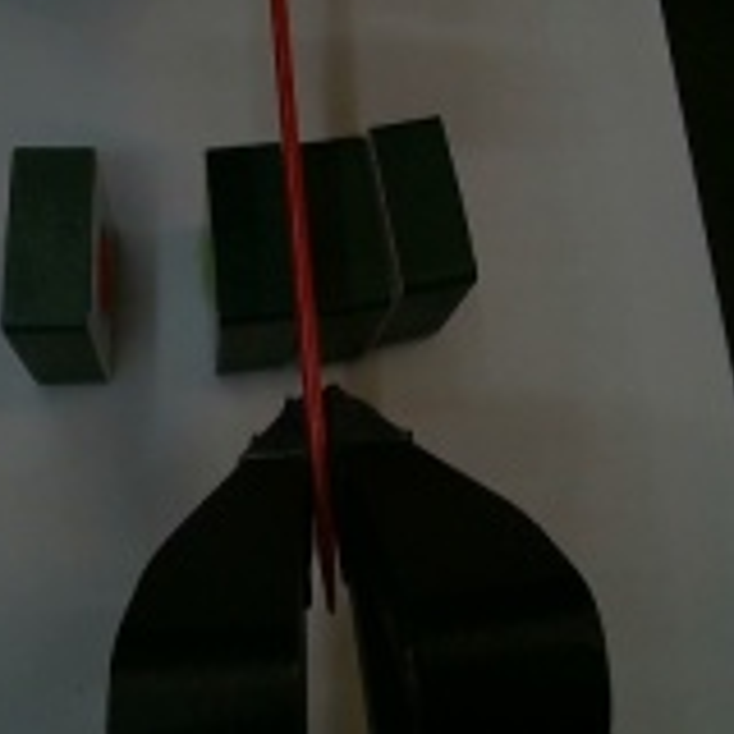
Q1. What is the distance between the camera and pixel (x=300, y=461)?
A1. 0.110m

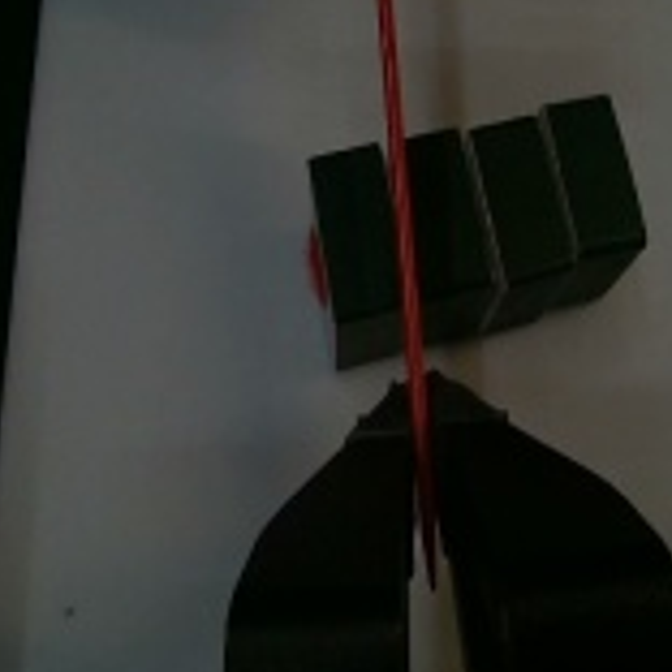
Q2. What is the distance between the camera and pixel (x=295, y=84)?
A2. 0.209m

